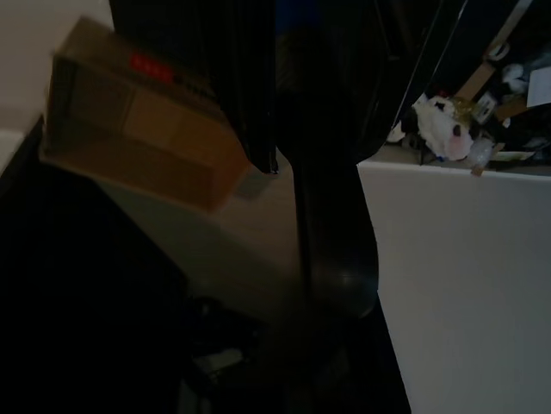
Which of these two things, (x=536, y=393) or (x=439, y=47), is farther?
(x=536, y=393)

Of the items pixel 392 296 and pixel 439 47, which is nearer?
pixel 439 47

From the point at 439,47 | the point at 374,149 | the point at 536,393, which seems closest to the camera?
the point at 439,47

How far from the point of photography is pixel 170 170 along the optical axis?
0.890m

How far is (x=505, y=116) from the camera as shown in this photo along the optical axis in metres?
0.846

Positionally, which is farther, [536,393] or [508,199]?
[508,199]

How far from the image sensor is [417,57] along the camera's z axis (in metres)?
0.064

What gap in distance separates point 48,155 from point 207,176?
1.215ft

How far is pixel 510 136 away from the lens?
86.7 centimetres

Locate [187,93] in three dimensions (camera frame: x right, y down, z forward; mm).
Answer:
(-184, -240, 706)

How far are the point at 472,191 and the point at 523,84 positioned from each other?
10.99 inches

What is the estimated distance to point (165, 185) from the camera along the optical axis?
2.814 ft

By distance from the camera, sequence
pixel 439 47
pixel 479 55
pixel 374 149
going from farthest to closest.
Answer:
pixel 479 55 > pixel 374 149 > pixel 439 47

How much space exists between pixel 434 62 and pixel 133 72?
2.296 feet

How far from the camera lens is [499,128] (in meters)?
0.857

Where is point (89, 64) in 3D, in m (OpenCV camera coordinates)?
(-0.331, -0.256, 0.598)

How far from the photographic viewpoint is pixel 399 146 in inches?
37.25

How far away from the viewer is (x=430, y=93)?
0.815 meters

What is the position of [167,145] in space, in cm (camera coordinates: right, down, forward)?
(-28.2, -16.7, 88.5)

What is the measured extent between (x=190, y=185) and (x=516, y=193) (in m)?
0.889

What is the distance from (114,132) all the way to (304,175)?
89.8 centimetres

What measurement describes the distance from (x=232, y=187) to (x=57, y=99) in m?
0.399

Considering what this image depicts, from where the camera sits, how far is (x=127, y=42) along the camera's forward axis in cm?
69.1
